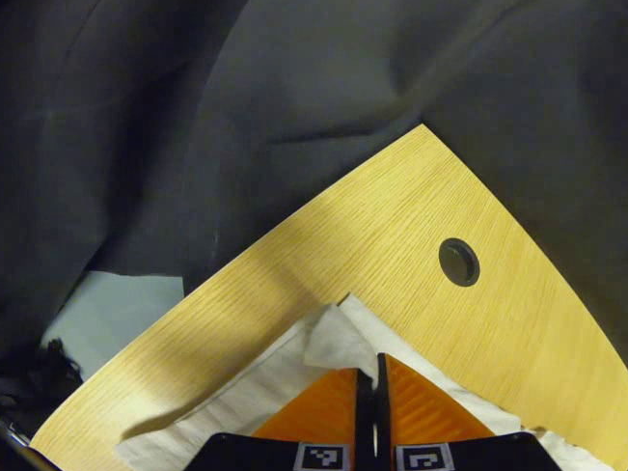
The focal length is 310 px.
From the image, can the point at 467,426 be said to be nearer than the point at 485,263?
Yes

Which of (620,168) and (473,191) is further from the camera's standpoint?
(473,191)

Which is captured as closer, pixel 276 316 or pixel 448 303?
pixel 276 316

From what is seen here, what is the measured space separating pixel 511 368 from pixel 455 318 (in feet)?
0.330

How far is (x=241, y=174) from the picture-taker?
359mm

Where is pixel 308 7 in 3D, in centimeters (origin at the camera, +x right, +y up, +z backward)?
(-1.8, 22.6, -20.2)

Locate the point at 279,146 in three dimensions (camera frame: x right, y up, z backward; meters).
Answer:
(-0.040, 0.108, -0.321)

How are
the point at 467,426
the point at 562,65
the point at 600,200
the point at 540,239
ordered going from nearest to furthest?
1. the point at 467,426
2. the point at 562,65
3. the point at 600,200
4. the point at 540,239

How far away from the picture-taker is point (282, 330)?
0.676 feet

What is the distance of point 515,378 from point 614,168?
0.279 meters

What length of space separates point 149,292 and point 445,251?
0.880 meters

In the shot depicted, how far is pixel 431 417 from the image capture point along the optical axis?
8.0 centimetres

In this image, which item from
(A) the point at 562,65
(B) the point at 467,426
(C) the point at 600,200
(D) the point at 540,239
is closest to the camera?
(B) the point at 467,426

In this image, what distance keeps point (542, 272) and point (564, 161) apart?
17.2 centimetres

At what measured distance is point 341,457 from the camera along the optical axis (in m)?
0.060

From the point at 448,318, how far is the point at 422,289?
0.135 ft

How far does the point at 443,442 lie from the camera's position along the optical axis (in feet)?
0.213

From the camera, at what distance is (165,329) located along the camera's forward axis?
18.2 cm

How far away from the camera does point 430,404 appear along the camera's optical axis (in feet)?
0.287

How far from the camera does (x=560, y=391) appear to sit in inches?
9.68

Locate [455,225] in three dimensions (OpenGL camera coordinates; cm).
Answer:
(15.1, 1.2, -30.5)

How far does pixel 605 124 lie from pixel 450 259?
0.233 meters

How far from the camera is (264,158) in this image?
1.100 ft
